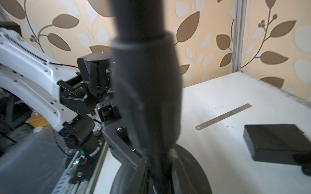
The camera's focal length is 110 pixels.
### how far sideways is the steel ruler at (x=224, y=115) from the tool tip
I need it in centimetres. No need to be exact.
right: 24

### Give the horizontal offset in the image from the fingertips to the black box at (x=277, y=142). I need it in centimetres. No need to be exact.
right: 26

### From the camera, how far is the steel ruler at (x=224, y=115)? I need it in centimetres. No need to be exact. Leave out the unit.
39

